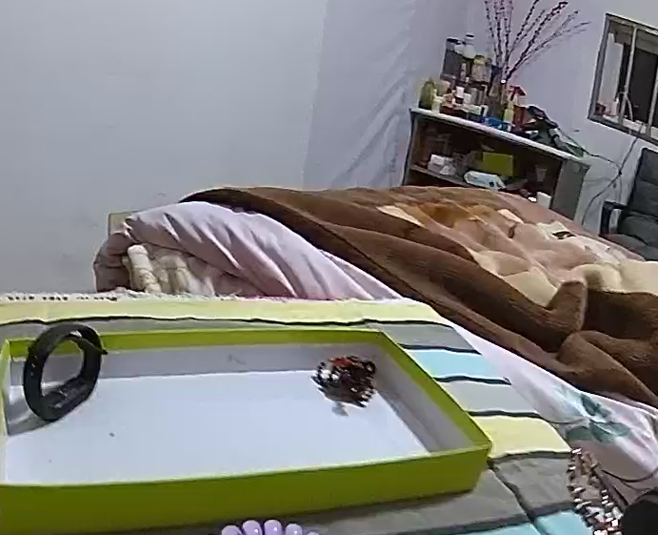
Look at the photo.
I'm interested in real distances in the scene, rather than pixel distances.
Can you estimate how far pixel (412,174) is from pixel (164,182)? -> Just about 1.349 metres.
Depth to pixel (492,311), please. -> Close to 0.793 metres.
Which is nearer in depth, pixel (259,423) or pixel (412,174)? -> That's pixel (259,423).
